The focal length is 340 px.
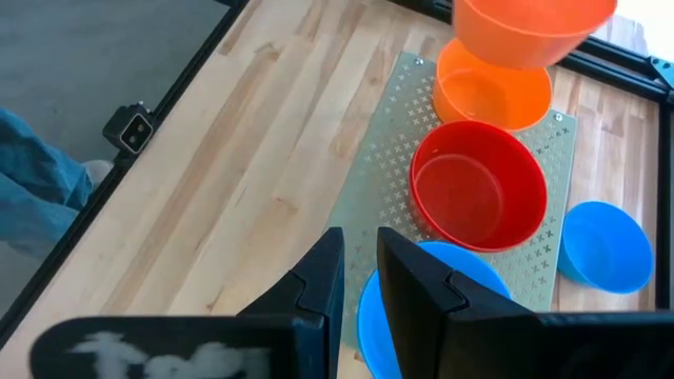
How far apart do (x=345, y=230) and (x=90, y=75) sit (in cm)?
159.0

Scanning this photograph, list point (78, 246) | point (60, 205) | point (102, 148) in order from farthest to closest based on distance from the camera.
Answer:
1. point (102, 148)
2. point (60, 205)
3. point (78, 246)

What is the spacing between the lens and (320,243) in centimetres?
9.2

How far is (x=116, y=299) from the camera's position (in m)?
0.397

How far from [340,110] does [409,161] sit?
0.673 ft

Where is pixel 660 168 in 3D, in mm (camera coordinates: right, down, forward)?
(520, -31, 542)

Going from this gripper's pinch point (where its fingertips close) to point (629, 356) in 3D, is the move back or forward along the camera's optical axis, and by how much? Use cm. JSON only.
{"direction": "back", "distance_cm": 7.2}

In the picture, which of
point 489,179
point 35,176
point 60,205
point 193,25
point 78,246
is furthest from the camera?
point 193,25

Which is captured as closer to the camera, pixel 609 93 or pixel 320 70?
pixel 320 70

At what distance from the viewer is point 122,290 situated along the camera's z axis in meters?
0.401

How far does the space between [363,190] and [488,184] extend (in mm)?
122

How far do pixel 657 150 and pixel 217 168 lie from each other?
0.696 metres

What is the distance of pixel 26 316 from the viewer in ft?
1.253

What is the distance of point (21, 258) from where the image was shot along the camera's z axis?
44.16 inches

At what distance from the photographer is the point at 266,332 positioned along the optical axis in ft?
0.115

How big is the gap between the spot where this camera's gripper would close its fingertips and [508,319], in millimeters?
68

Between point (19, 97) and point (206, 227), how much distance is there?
4.863 feet

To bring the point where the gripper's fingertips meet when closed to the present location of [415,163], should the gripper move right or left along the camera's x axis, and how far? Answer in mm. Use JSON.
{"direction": "right", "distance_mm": 58}

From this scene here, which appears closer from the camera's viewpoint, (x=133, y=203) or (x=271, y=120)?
(x=133, y=203)

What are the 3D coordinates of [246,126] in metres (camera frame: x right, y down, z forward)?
(-0.127, -0.089, 0.495)

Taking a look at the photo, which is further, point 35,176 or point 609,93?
point 35,176

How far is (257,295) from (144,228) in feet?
0.543

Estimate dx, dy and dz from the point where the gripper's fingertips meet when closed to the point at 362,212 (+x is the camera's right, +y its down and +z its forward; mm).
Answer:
(16, 4, 216)

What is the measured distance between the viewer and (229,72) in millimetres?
526

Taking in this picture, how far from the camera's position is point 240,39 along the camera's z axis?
551 mm

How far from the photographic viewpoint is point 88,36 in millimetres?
1486

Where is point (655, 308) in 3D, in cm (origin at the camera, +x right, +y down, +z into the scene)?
(43.4, 16.3, 46.0)
